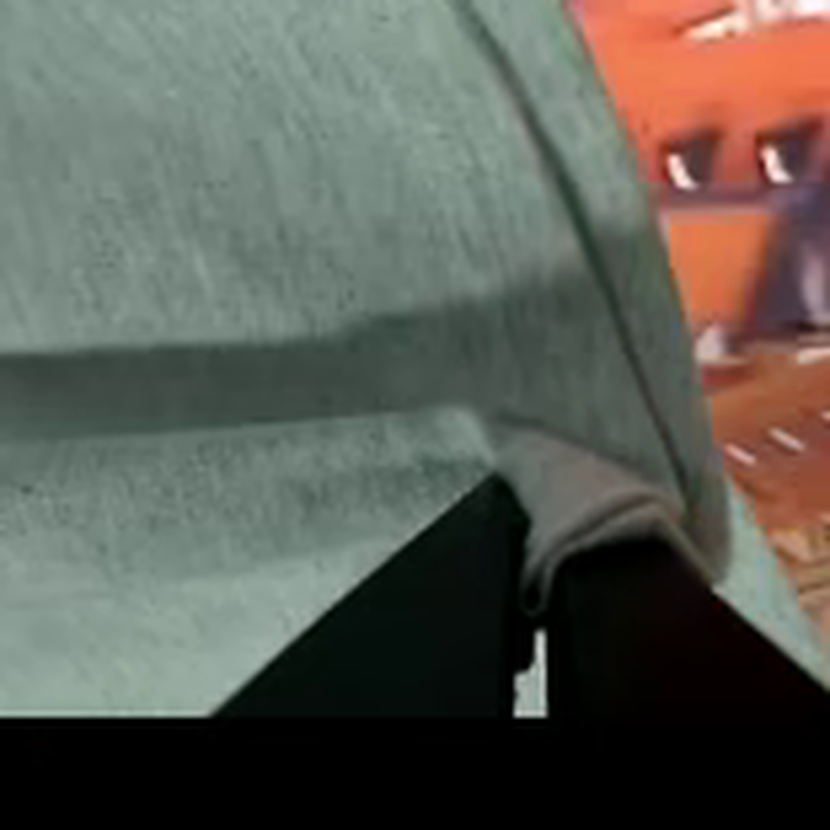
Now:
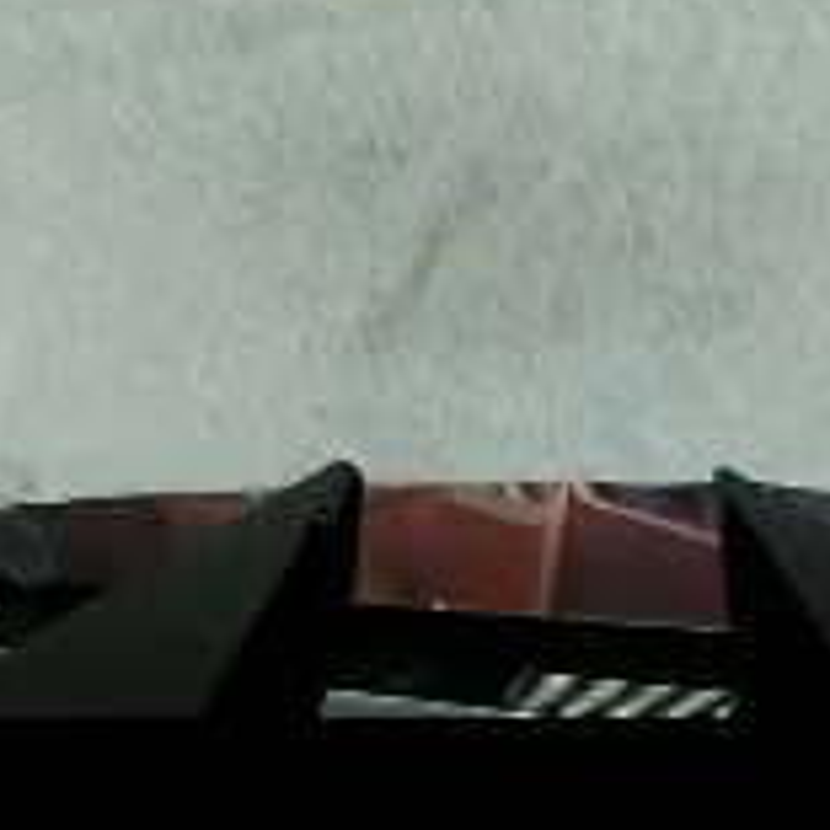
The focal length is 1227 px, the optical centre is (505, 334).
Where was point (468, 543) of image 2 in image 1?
out of view
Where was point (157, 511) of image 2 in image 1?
out of view
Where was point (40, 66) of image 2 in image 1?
out of view
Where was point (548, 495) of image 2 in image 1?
out of view
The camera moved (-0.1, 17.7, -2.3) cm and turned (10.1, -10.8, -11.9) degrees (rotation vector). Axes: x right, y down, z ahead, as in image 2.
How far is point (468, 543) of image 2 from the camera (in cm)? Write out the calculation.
Same point in image 1: out of view, so can't triangulate
Depth by eye ≈ 35.9 cm
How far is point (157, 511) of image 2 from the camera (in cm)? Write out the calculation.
Same point in image 1: out of view, so can't triangulate
Depth by eye ≈ 41.3 cm
